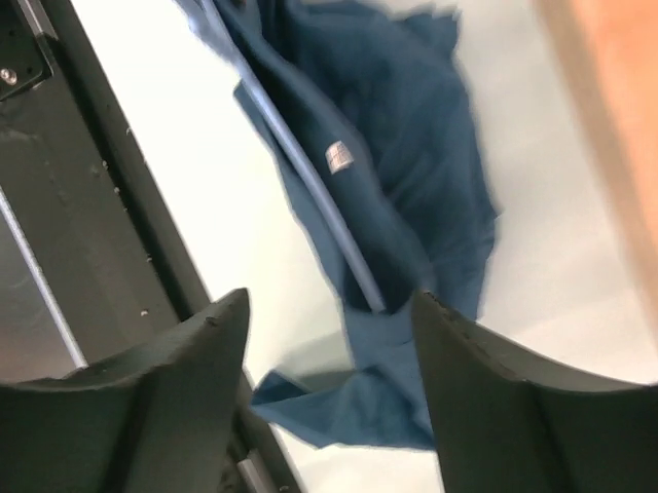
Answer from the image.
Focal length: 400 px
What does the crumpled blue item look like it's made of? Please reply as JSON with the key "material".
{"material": "fabric"}
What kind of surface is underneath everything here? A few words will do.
A plain, whitish flat surface
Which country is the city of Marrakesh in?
Morocco
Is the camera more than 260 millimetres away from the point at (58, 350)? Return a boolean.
True
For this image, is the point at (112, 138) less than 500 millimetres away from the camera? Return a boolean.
True
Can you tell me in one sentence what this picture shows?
Two dark gripper fingers reach over a crumpled dark blue cloth on a pale surface, with a dark metal-looking frame on the left and a blurry orange-tan strip on the right.
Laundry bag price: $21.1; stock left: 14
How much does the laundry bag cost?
$21.1
